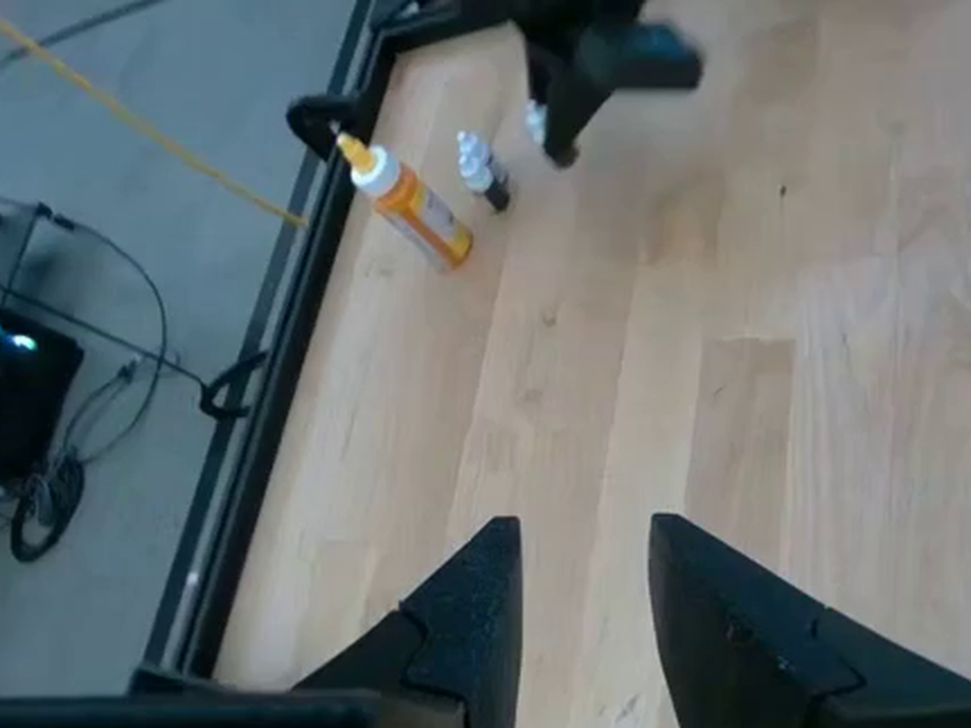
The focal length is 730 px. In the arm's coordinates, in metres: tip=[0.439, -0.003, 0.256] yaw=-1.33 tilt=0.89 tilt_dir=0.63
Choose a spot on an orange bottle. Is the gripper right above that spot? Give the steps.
Orange bottle: at (408, 203)
Going straight down, the gripper lands at: (789, 690)
Gap right in the image ≈ -0.170 m
Gap up in the image ≈ 0.286 m
Image right, in the arm's axes = (cos(yaw), sin(yaw)) = (cos(-1.33), sin(-1.33)) = (0.238, -0.971)
Image up, in the arm's axes = (-sin(yaw), cos(yaw)) = (0.971, 0.238)
Move = gap right * image right + gap up * image up = -0.170 * (0.238, -0.971) + 0.286 * (0.971, 0.238) = (0.237, 0.233) m
Target = tip + move = (0.439, -0.003) + (0.237, 0.233) = (0.676, 0.230) m
Length of the move = sqrt(0.237^2 + 0.233^2) = 0.332 m
Lined up (within 0.02 m)? 0.332 >= 0.02, so no
